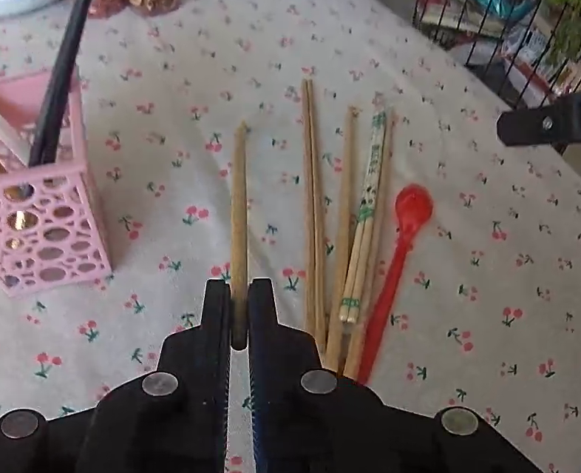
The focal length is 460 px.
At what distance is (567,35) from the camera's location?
0.388 meters

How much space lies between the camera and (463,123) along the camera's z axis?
1.226 ft

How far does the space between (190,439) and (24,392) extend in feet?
0.632

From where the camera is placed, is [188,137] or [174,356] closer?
[174,356]

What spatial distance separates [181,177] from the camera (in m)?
0.301

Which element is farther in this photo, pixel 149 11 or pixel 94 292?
pixel 149 11

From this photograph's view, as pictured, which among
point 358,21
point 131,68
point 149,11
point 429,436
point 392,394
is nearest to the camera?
point 429,436

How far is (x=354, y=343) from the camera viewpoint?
9.70 inches

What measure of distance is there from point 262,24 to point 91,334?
1.110 ft

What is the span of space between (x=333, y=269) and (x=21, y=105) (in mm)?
206

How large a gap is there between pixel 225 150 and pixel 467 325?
205 millimetres

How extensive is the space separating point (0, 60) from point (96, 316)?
27.9 cm

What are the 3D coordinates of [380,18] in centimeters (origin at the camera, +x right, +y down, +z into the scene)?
(10.6, -23.8, 45.8)

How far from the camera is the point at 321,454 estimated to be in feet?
0.222

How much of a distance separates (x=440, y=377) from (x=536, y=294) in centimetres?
9.8

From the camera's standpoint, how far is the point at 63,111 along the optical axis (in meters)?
0.202

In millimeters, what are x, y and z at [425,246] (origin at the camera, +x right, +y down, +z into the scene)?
(91, 8, 298)

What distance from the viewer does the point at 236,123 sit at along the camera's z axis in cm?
33.8

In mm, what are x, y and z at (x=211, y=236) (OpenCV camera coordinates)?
(-49, 0, 279)

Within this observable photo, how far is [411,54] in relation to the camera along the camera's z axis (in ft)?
1.396

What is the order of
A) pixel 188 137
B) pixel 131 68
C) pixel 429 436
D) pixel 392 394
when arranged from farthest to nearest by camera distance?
pixel 131 68
pixel 188 137
pixel 392 394
pixel 429 436

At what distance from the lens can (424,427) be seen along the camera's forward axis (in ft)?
0.233

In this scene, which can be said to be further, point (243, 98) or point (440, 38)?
point (440, 38)
